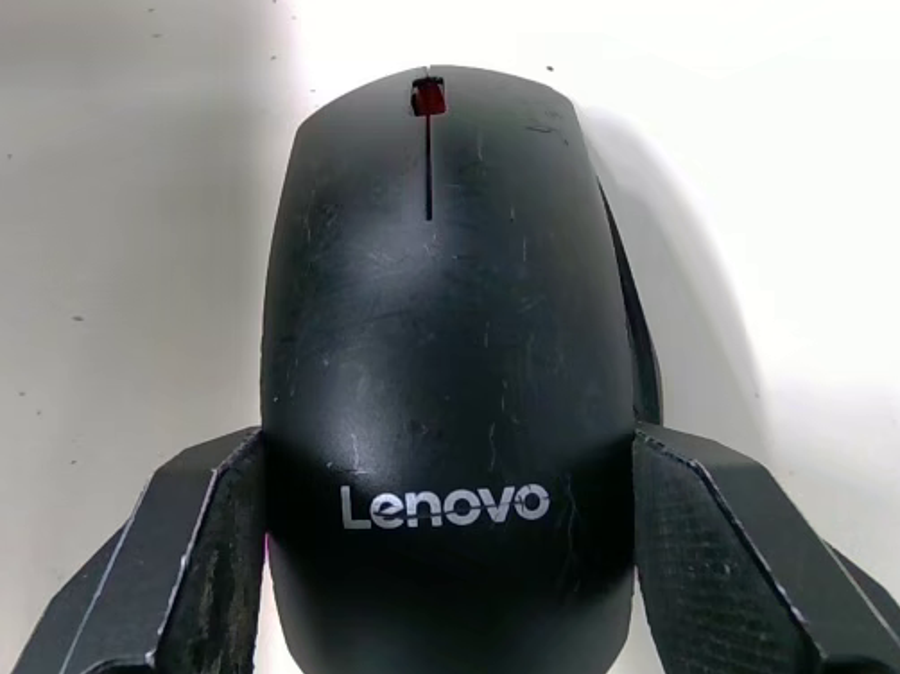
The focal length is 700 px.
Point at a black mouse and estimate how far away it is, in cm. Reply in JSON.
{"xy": [450, 368], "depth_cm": 9.1}
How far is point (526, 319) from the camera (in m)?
0.094
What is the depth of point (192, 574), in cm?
6.3
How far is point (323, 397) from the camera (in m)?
0.094
